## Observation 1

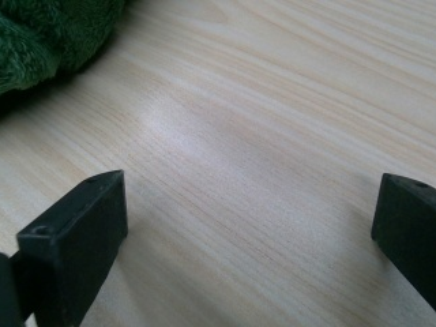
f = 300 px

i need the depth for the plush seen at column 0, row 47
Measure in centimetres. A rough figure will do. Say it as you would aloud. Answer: Ten centimetres.
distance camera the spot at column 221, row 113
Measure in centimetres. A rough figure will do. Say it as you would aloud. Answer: Twelve centimetres.
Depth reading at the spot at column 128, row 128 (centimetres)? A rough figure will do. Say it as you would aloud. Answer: Twelve centimetres.
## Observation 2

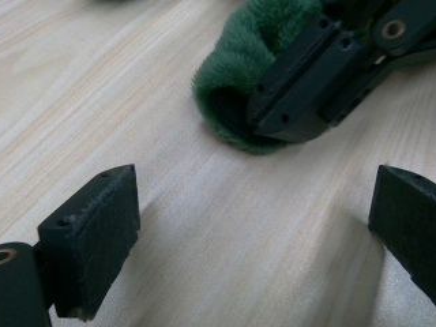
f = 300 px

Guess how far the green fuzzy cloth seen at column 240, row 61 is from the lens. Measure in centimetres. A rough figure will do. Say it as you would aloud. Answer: Ten centimetres.
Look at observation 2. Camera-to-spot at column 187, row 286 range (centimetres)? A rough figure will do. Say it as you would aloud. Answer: Nine centimetres.
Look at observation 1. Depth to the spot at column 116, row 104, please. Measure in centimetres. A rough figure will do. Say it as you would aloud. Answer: Thirteen centimetres.
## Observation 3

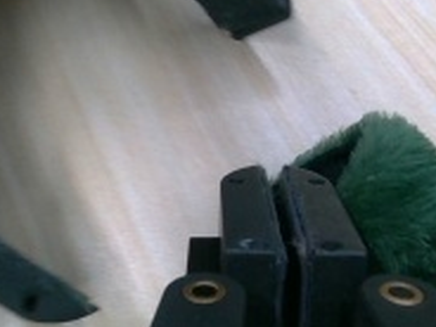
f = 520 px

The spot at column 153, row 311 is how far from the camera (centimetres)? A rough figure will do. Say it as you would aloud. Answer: Eleven centimetres.
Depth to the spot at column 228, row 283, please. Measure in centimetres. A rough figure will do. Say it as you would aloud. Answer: Seven centimetres.
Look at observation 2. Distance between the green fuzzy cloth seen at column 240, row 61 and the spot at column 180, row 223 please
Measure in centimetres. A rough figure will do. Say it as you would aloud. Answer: Six centimetres.
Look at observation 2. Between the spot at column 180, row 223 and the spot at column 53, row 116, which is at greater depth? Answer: The spot at column 53, row 116.
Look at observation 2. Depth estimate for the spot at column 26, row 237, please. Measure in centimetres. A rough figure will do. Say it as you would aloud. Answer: Ten centimetres.
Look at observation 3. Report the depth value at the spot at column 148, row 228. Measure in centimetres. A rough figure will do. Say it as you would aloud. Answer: Twelve centimetres.
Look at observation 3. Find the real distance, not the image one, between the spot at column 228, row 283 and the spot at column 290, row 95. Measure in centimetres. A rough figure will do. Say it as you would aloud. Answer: Seven centimetres.
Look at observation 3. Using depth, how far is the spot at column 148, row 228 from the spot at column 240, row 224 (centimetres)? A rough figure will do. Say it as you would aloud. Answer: Five centimetres.
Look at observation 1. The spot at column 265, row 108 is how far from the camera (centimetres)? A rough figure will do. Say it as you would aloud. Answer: Thirteen centimetres.
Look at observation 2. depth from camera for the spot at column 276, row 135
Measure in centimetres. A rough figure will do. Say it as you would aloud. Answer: Ten centimetres.
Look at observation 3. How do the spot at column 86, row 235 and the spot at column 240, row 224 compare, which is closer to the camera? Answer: The spot at column 240, row 224.
